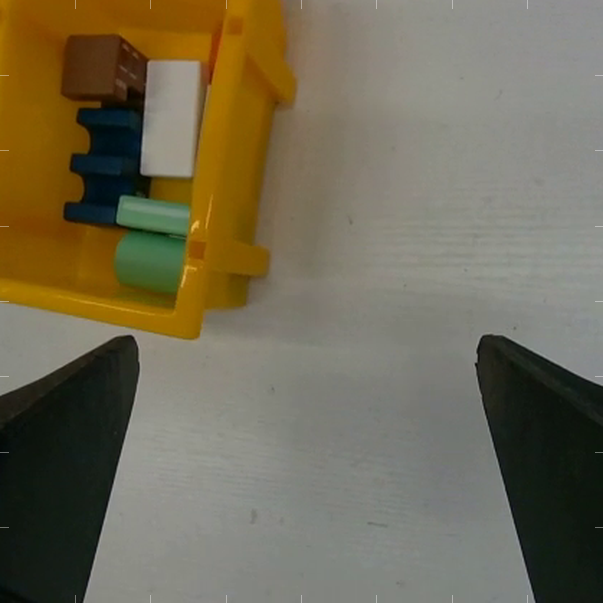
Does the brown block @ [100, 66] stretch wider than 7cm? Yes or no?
No.
